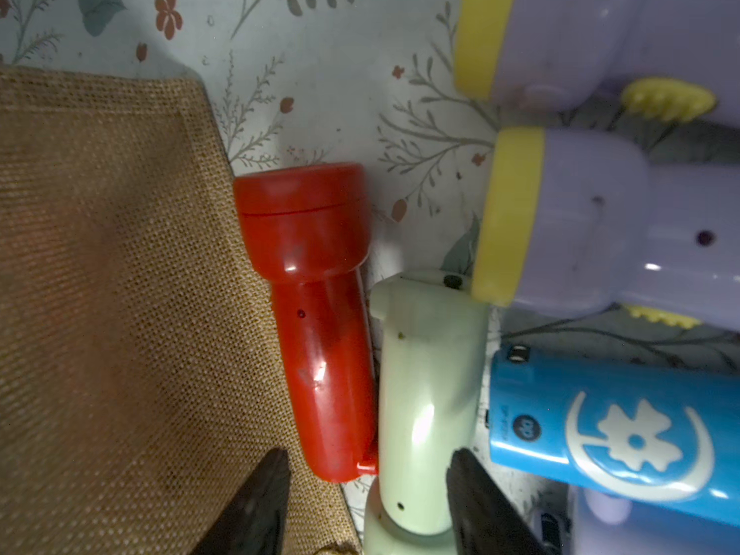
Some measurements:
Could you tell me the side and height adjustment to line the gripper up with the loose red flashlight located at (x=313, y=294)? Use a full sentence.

Relative to where the gripper currently aims, the loose red flashlight located at (x=313, y=294) lies 21 millimetres to the left and 32 millimetres up.

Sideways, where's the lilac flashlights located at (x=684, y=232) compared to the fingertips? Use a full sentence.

The left/right gap between the gripper fingers and the lilac flashlights located at (x=684, y=232) measures 64 millimetres to the right.

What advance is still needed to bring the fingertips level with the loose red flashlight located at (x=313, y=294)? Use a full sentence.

Along the tool axis, the loose red flashlight located at (x=313, y=294) sits beyond the tool tip by 36 millimetres.

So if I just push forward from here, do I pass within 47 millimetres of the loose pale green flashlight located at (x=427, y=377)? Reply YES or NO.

YES

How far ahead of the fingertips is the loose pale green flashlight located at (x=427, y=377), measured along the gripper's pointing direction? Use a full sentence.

The forward offset of the loose pale green flashlight located at (x=427, y=377) from the gripper's fingertips along the gripper's axis is 21 millimetres.

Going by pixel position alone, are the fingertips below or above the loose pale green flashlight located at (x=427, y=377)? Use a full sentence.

The fingertips appear below the loose pale green flashlight located at (x=427, y=377) in the image.

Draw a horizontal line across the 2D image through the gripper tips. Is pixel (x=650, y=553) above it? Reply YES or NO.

NO.

